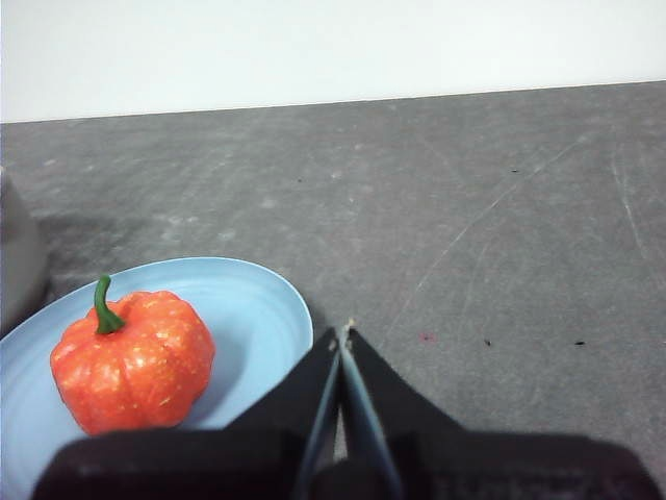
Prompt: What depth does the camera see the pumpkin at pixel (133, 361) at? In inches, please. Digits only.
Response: 9.1

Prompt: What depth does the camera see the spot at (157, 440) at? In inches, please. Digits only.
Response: 2.2

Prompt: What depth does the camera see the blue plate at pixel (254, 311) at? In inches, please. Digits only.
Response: 13.0

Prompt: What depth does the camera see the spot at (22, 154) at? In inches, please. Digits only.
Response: 27.0

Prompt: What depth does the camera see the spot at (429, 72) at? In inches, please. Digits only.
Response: 28.2

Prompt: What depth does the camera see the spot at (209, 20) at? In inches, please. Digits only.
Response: 28.0

